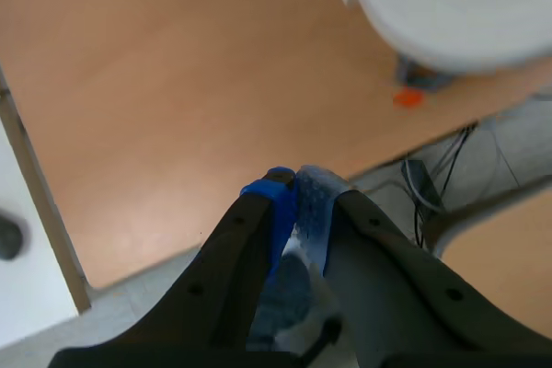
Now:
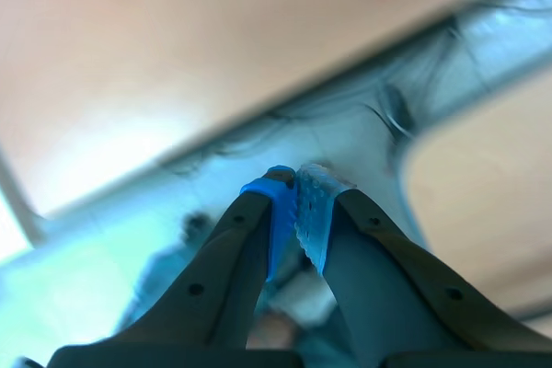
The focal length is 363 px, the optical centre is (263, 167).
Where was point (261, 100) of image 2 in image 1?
hidden
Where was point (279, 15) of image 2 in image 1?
[324, 124]
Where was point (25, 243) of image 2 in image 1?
[72, 308]
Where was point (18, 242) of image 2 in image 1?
[66, 309]
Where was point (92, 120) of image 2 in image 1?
[149, 201]
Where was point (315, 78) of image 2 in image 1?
[354, 178]
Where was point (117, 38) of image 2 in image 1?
[179, 133]
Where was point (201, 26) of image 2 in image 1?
[254, 128]
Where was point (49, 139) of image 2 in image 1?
[107, 215]
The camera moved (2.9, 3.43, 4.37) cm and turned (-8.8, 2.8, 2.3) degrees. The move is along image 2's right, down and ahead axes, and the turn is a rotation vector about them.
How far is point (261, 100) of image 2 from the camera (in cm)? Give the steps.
Same point in image 1: hidden, so can't triangulate
Estimated depth: about 36.2 cm
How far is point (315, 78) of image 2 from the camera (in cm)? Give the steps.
Same point in image 1: (354, 178)
Lens distortion: small
Corrected for the turn = (354, 178) rotated by (8.8, -2.8, -2.3) degrees = (335, 119)
Parallax in y = 119 - 78 = 41 px
Pixels from centre = 119 - 167 = -48 px
Depth = (focal length * move down - pixels from centre * move ahead) / parallax = (363 * 3.43 - (-48) * 4.37) / 41 = (1245.09 - (-209.76)) / 41 = 1454.85 / 41 = 35.5 cm
